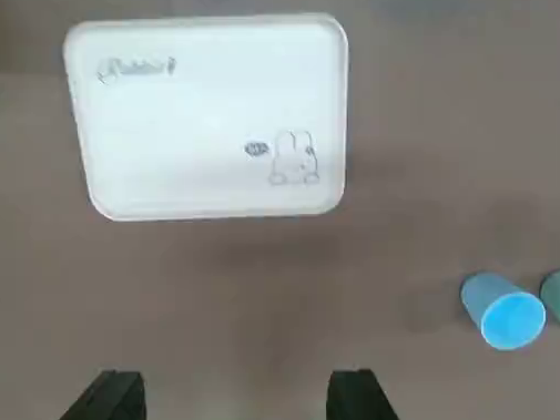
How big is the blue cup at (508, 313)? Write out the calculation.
True size ≈ 10.1 cm
Edges: (483, 272), (527, 344)
Apparent size = √((527 − 483)² + (344 − 272)²) = 84 px
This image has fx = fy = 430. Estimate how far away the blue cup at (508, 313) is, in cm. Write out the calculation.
Distance = focal length × true size / apparent size = 430 × 10.1 / 84 = 51.7 cm
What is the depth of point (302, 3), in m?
0.457
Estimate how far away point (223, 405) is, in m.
0.644
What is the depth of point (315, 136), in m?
0.505
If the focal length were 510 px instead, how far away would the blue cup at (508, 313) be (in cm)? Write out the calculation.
Distance = focal length × true size / apparent size = 510 × 10.1 / 84 = 61.3 cm
